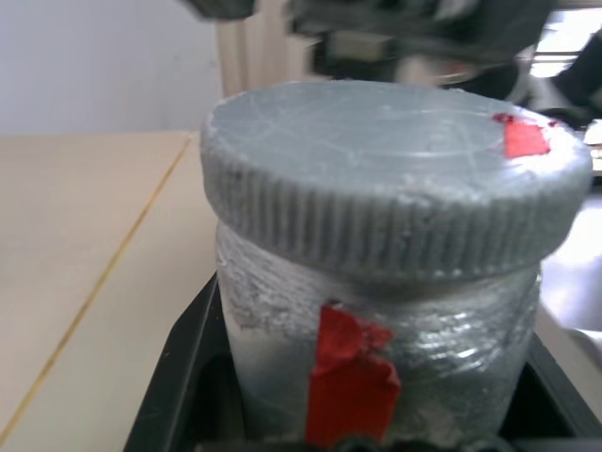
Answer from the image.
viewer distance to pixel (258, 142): 6.2 centimeters.
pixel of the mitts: No mitts in view.
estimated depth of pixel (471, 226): 5.3 centimeters.
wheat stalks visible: No.
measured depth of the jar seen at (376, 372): 6.0 centimeters.
